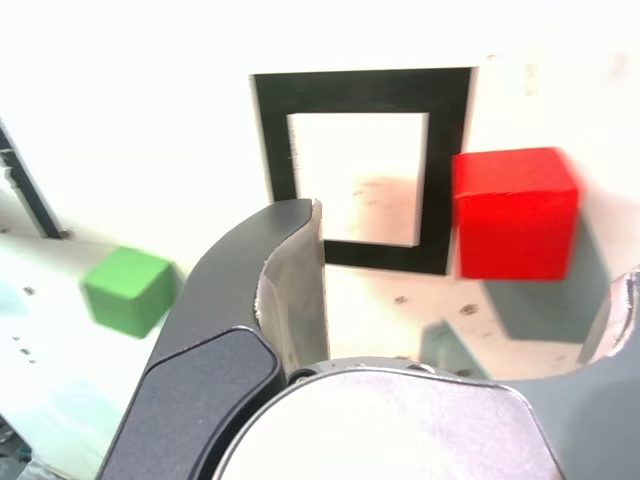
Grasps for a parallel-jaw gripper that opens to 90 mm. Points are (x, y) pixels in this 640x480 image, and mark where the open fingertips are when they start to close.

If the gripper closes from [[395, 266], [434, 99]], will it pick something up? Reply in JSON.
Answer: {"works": false, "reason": "slips"}

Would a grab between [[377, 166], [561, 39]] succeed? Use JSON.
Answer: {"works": false, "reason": "misses"}

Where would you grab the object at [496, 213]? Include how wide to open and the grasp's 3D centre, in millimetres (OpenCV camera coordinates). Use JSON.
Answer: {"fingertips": [[429, 204], [589, 199]], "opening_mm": 63, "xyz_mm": [81, -16, 167]}

